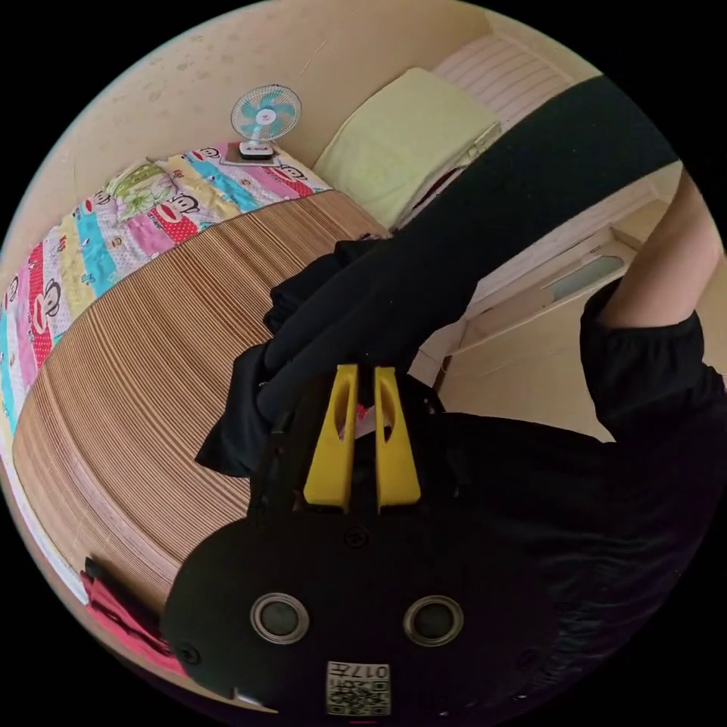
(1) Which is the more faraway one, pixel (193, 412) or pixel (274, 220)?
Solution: Pixel (274, 220) is further away.
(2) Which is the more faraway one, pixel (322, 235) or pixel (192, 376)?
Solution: Pixel (322, 235) is further away.
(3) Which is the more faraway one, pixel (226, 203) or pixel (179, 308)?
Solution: Pixel (226, 203) is further away.
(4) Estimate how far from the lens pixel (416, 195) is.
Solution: That's 1417 millimeters.
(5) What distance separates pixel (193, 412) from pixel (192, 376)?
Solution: Roughly 84 millimeters.
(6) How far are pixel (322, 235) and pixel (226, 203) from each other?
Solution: 437 millimeters or so.
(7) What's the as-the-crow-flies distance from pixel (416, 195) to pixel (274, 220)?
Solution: That's roughly 1413 millimeters.
